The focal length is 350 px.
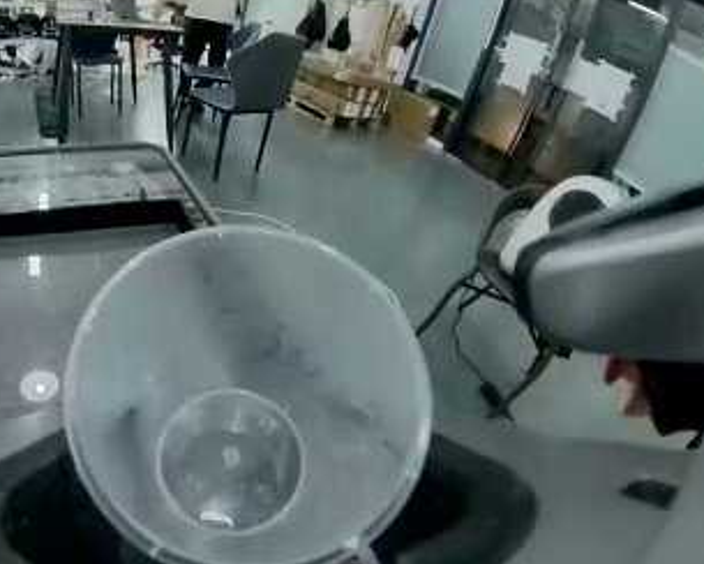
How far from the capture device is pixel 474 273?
118.0 centimetres

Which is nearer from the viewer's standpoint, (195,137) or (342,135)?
(195,137)

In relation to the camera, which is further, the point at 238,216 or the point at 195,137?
the point at 195,137

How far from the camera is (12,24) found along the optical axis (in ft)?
5.45

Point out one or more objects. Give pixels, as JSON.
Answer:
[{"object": "cup", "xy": [245, 403]}]

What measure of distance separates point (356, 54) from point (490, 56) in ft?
4.82

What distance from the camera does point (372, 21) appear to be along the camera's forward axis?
11.078 ft

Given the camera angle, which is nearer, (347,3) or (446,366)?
(446,366)

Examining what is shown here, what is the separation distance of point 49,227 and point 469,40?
4.51 m

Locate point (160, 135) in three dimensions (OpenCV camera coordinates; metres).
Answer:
(-1.166, -0.932, 1.835)

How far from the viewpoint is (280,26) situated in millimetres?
4138

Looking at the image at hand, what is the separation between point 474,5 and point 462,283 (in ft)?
12.56

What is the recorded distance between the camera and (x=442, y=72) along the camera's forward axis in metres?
3.82

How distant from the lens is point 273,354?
104mm

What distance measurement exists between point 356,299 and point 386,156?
3.26m

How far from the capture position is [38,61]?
1.94m

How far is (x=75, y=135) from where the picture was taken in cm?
146.0

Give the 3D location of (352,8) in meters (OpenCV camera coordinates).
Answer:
(0.224, -3.249, 3.575)
